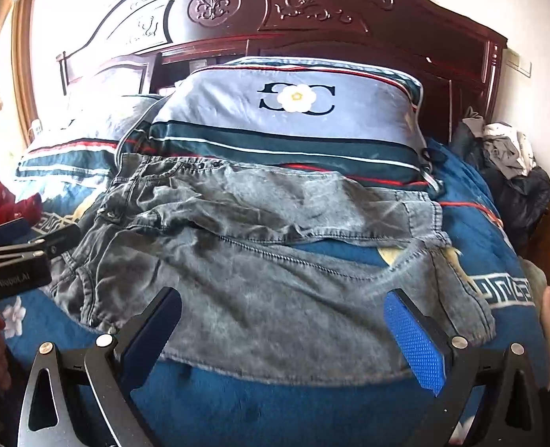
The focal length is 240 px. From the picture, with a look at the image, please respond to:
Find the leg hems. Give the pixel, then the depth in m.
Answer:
[475, 303], 0.212 m

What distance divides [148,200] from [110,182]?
0.492 ft

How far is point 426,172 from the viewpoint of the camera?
421 mm

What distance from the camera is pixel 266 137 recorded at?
48.9 centimetres

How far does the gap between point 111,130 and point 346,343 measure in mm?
637

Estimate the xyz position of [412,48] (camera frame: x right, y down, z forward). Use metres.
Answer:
(0.449, -0.574, 0.547)

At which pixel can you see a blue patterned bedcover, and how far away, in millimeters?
[243,410], 168 millimeters

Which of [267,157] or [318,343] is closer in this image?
[318,343]

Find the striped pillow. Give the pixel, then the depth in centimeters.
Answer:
(294, 121), 48.3 centimeters

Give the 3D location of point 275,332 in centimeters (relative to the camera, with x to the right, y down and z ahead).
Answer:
(0.0, 11.2, 23.2)

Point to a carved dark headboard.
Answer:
[321, 7]

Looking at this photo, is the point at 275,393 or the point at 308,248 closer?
the point at 275,393

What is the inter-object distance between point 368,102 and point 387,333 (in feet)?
1.513

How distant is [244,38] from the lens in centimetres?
64.1

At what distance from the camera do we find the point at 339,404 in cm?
16.9

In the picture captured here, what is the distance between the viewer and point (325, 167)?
17.70 inches

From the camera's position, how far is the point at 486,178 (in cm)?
46.9

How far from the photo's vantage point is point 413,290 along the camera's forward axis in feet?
0.752

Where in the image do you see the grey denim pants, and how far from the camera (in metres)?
(266, 295), 0.269 metres

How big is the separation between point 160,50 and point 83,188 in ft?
2.153

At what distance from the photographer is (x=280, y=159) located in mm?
473

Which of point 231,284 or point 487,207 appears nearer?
point 231,284
